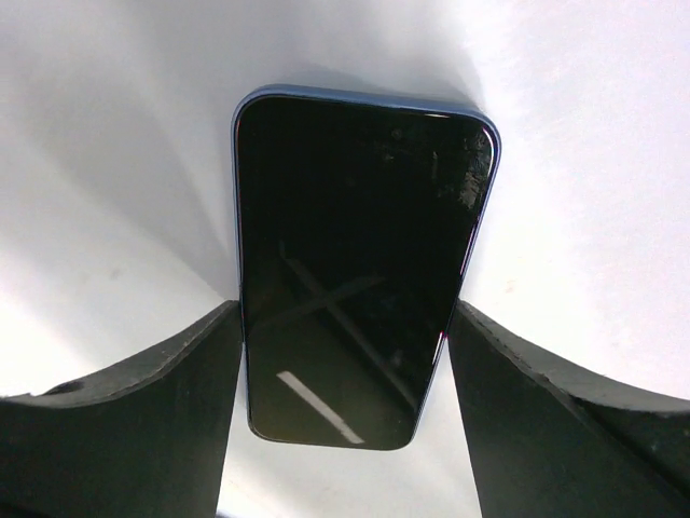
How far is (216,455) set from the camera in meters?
0.114

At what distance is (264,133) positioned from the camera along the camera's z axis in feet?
0.360

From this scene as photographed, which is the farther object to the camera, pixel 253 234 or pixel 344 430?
pixel 344 430

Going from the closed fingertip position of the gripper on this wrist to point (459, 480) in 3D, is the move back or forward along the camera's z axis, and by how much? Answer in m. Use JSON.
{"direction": "forward", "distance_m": 0.055}

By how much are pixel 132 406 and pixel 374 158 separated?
3.12 inches

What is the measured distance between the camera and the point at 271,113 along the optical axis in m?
0.107

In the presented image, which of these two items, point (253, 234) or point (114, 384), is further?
point (253, 234)

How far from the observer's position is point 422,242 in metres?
0.124

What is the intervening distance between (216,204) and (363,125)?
0.181 ft

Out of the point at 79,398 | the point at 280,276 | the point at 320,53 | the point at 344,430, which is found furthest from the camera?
the point at 344,430

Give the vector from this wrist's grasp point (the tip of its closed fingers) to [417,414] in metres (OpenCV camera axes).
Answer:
(0.028, 0.044, 0.017)

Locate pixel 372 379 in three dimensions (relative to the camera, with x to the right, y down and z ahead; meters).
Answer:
(0.008, 0.043, 0.156)

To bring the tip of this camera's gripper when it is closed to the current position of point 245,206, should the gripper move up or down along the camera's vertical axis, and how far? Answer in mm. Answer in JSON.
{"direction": "up", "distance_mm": 33}

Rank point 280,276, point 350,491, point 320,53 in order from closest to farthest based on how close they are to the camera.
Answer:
point 320,53, point 280,276, point 350,491

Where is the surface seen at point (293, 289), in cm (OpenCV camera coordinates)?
(-1.8, 0.9, 13.5)

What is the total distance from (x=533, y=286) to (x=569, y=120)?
5.5cm

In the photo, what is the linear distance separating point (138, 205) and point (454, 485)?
0.189 metres

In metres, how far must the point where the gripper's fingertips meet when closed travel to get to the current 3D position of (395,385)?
0.035

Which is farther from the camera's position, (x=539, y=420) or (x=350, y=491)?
(x=350, y=491)

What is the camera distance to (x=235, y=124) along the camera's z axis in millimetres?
110

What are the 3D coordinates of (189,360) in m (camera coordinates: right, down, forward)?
(-0.037, 0.022, 0.095)

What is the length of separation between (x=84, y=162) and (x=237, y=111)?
0.056 meters

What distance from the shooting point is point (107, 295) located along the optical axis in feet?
0.509

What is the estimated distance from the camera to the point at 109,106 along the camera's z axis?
119 millimetres

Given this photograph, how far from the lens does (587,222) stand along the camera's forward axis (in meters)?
0.128

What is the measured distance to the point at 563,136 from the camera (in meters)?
0.115

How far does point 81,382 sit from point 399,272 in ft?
0.282
